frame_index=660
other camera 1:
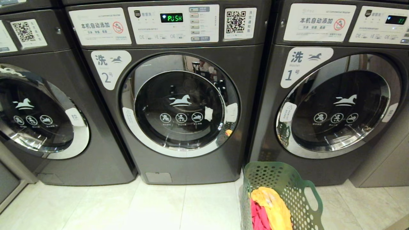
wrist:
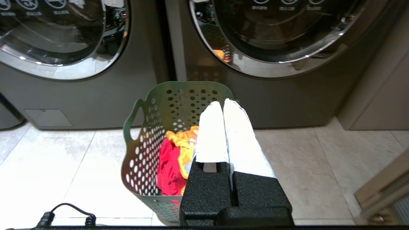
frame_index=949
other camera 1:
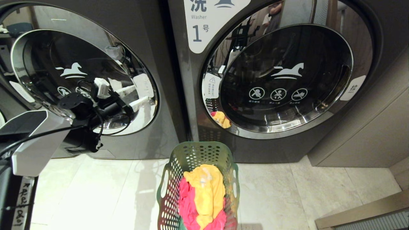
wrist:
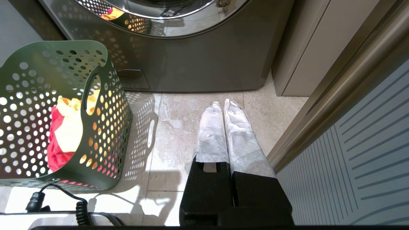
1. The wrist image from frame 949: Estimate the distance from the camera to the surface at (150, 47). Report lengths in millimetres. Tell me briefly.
630mm.
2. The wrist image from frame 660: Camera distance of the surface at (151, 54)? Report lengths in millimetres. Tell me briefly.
Looks like 700mm.
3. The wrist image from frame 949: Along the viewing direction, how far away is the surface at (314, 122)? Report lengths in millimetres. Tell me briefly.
332mm, roughly.
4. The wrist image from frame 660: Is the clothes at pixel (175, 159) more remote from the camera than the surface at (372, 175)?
No.
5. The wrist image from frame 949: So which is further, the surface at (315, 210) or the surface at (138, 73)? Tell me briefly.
That would be the surface at (138, 73).
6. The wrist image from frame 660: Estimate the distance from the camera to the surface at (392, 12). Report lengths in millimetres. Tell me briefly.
Roughly 577mm.
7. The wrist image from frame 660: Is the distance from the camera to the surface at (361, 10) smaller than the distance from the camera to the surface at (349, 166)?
Yes.
